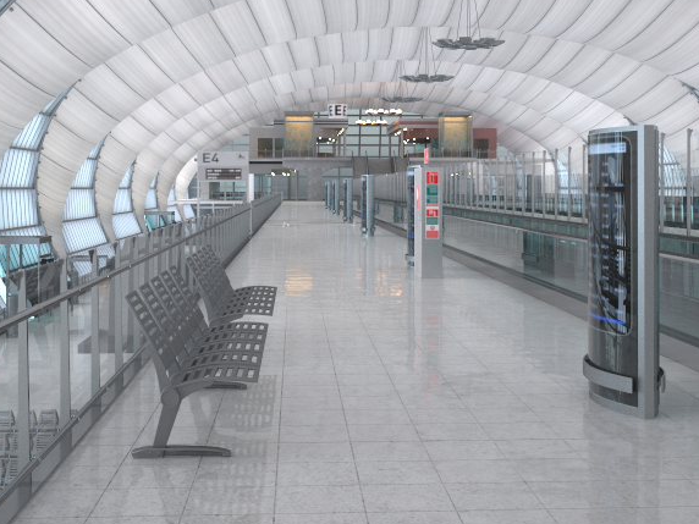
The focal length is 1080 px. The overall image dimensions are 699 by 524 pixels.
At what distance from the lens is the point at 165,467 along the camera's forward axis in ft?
19.2

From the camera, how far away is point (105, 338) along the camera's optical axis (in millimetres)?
7959

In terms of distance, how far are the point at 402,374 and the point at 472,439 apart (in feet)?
7.34

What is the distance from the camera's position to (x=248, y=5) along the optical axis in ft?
201

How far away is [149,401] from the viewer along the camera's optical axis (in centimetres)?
761

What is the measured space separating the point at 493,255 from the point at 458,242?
12.5ft

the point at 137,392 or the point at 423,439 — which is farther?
the point at 137,392

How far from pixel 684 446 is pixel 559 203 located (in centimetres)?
1391

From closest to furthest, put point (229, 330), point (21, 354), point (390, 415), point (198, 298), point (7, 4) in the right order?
1. point (21, 354)
2. point (390, 415)
3. point (229, 330)
4. point (198, 298)
5. point (7, 4)

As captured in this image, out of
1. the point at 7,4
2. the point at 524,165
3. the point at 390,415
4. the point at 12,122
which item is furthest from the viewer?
the point at 12,122

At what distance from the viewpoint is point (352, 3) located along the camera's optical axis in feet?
207

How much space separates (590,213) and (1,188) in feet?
177

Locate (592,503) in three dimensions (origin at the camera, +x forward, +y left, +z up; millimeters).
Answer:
(5156, -1134, -1126)

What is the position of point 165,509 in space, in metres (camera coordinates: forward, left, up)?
(5.08, 0.84, -1.13)

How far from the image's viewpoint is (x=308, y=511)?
16.6 feet

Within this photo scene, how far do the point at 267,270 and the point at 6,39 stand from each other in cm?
2869

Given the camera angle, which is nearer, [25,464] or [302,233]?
[25,464]

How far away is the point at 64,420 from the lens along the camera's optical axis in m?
6.45

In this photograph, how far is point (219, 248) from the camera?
19.8m

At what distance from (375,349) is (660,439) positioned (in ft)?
12.8

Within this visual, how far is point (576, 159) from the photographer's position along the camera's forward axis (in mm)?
18618

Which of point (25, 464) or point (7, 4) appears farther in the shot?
point (7, 4)

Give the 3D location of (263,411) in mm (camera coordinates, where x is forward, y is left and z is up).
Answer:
(7271, 569, -980)
